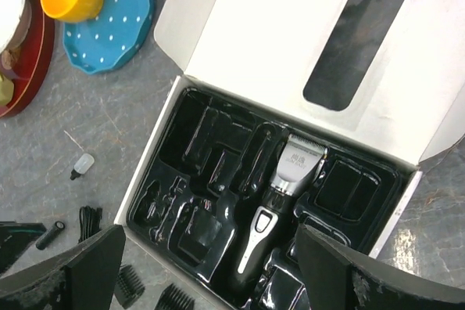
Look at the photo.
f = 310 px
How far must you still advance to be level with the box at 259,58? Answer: The approach-axis offset between the TCP and the box at 259,58 is 223 mm.
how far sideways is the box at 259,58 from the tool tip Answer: The TCP must translate sideways to align with the box at 259,58, by 50 mm right.
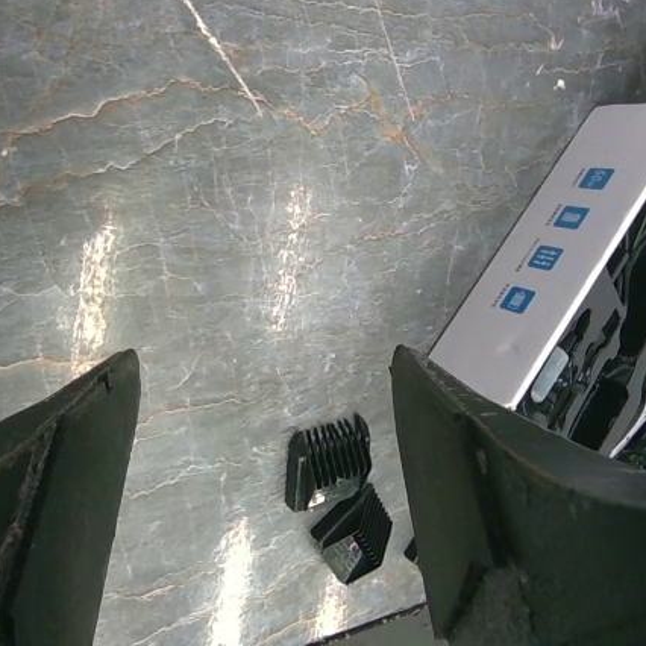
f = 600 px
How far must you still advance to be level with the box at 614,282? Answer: The approach-axis offset between the TCP and the box at 614,282 is 150 mm.
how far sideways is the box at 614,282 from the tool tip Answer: The TCP must translate sideways to align with the box at 614,282, by 212 mm right.
